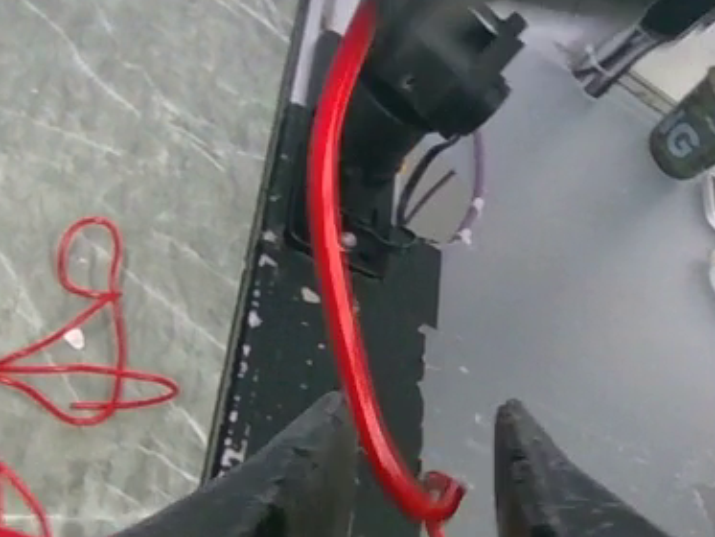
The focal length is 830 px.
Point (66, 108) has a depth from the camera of forty-seven centimetres.
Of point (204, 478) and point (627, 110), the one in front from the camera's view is point (204, 478).
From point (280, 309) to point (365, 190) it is eleven centimetres.
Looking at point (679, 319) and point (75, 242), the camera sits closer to point (75, 242).
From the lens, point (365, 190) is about fifty-four centimetres away.
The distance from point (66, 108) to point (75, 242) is nine centimetres.
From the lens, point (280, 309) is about forty-seven centimetres away.
